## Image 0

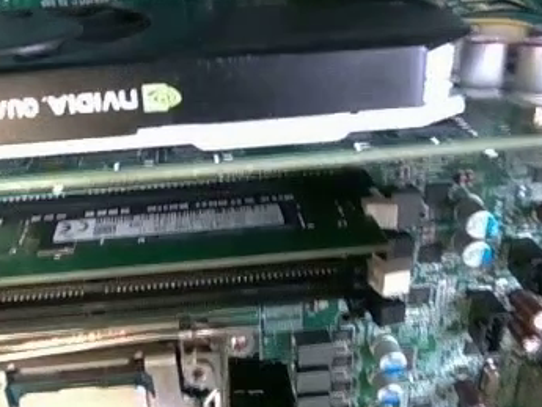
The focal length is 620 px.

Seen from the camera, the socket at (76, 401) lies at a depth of 178mm.
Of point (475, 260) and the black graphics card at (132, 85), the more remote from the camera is point (475, 260).
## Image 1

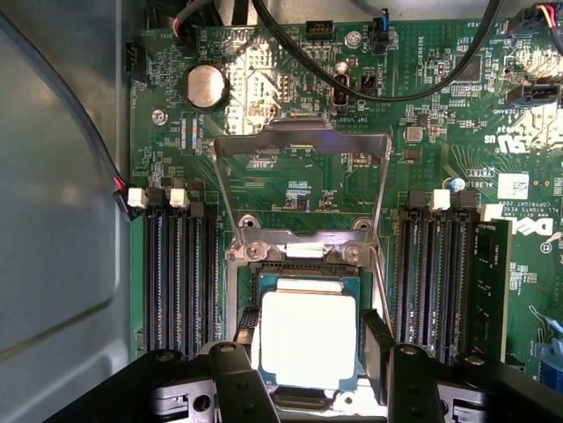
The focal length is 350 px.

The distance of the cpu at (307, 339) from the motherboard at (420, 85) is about 124mm.
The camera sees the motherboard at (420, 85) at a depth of 159mm.
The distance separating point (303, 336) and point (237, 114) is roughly 107mm.
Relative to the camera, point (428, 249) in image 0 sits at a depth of 179mm.
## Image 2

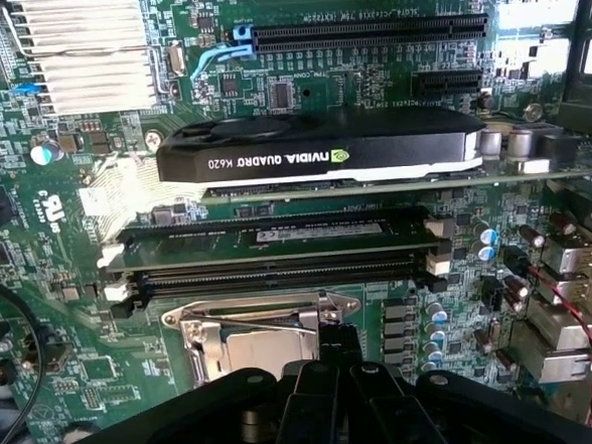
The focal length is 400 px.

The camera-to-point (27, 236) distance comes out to 186mm.
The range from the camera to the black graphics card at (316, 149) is 103mm.
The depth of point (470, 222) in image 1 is 152mm.
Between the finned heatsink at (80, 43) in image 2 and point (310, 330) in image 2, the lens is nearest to the finned heatsink at (80, 43) in image 2.
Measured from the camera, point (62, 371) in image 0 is 176mm away.
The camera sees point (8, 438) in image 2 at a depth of 193mm.
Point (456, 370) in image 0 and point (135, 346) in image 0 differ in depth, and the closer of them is point (135, 346) in image 0.
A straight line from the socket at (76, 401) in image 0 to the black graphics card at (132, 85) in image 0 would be 133mm long.
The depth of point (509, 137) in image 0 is 84mm.
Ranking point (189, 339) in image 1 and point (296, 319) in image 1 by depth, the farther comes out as point (189, 339) in image 1.
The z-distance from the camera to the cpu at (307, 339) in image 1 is 145mm.
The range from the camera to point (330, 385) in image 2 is 98mm.
